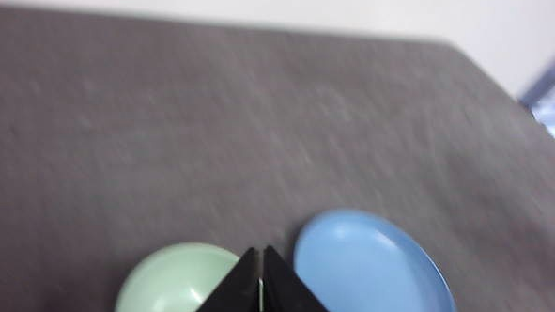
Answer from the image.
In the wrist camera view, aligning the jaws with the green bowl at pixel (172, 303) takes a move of 8.6 cm to the left and 20.0 cm down.
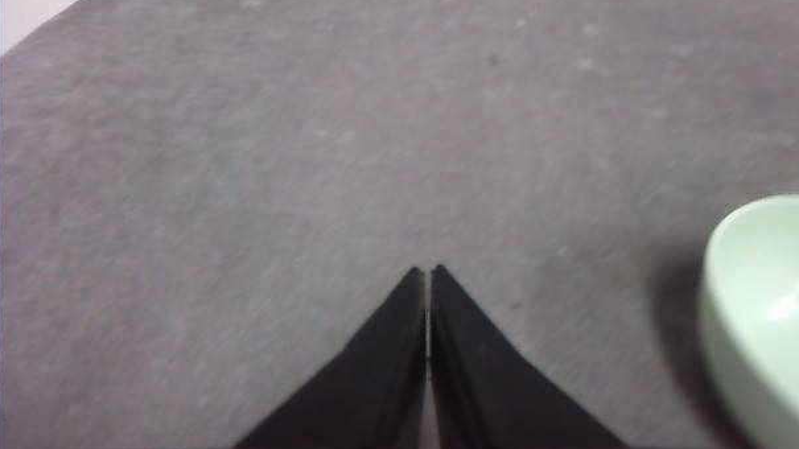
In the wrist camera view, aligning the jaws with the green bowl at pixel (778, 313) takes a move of 15.3 cm to the right and 9.3 cm down.
